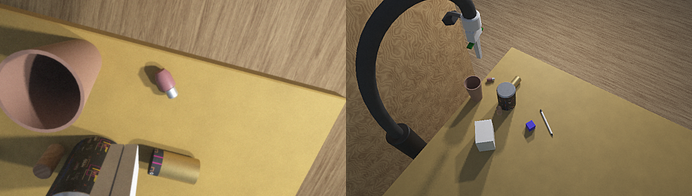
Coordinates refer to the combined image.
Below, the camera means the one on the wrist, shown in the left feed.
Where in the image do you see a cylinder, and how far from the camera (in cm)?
(48, 161), 31.4 cm

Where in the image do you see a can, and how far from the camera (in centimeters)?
(81, 167), 28.1 centimeters

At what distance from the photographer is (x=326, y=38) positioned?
108.1 centimetres

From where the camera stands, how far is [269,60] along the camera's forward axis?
3.632 ft

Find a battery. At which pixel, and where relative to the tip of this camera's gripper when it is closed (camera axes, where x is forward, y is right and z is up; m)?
(174,166), offset (0.181, 0.028, -0.053)

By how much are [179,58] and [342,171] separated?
1.365 meters

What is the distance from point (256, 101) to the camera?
335 mm

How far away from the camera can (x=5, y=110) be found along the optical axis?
0.694 ft

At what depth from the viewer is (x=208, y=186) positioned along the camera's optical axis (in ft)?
1.249

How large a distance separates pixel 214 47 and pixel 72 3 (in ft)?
1.856

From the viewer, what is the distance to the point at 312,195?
1373 mm

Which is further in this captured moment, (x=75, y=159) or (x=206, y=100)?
(x=206, y=100)

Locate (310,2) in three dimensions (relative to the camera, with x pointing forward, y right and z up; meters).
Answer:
(1.029, 0.525, 0.363)

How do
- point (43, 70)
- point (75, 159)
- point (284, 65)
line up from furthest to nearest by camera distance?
point (284, 65) > point (75, 159) > point (43, 70)

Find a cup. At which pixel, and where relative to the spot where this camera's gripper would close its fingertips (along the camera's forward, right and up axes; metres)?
(48, 84), offset (0.122, -0.099, 0.045)

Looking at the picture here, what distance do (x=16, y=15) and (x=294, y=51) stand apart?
104.8 centimetres

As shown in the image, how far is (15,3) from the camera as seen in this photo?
3.279ft

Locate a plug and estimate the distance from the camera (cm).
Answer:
[166,83], 30.3 cm

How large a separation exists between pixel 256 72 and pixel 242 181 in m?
0.155

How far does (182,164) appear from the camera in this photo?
334mm

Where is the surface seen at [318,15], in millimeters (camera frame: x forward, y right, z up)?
(1047, 564, 321)
